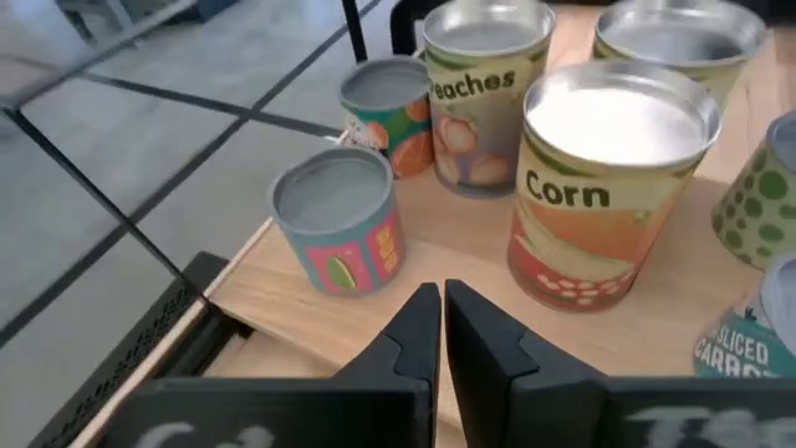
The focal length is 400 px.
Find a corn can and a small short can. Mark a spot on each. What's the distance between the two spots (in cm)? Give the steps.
Corn can: pixel (607, 187), depth ≈ 14.1 cm
Small short can: pixel (338, 224), depth ≈ 20.3 cm
Difference in the image plane ≈ 10.5 cm
Depth difference = 20.3 − 14.1 = 6.2 cm
Distance = √(difference in the image plane² + depth difference²) = √(10.5² + 6.2²) = 12.2 cm
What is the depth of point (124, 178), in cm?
178.0
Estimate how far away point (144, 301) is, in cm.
131.6
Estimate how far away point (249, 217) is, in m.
1.507
